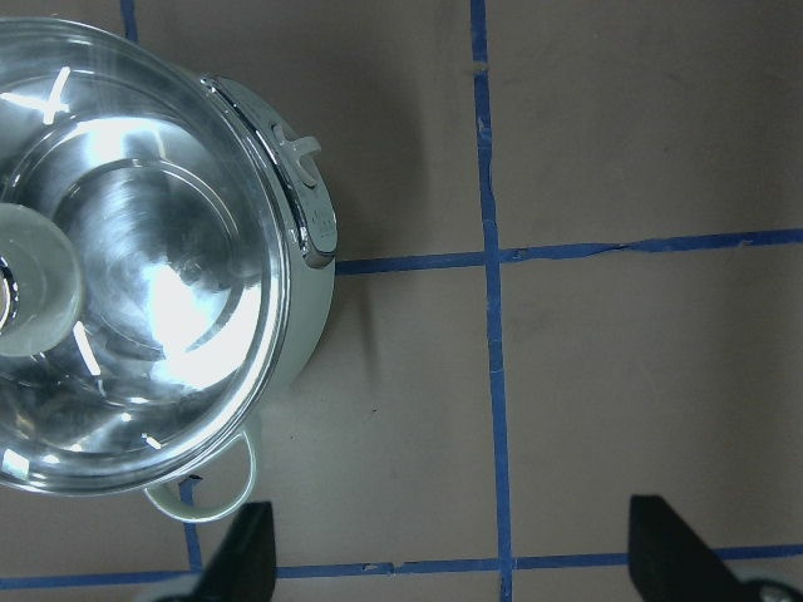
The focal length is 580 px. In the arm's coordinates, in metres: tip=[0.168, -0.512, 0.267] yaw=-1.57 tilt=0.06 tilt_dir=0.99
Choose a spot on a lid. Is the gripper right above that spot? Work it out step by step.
Lid: at (143, 264)
Going straight down, the gripper lands at: (438, 349)
Gap right in the image: about -0.190 m
Gap up in the image: about 0.067 m
Image right, in the arm's axes = (cos(yaw), sin(yaw)) = (cos(-1.57), sin(-1.57)) = (0.001, -1.000)
Image up, in the arm's axes = (-sin(yaw), cos(yaw)) = (1.000, 0.001)
Move = gap right * image right + gap up * image up = -0.190 * (0.001, -1.000) + 0.067 * (1.000, 0.001) = (0.067, 0.190) m
New position = tip + move = (0.168, -0.512) + (0.067, 0.190) = (0.235, -0.322) m
Distance to move = sqrt(0.067^2 + 0.190^2) = 0.201 m
Lined up (within 0.02 m)? 0.201 >= 0.02, so no
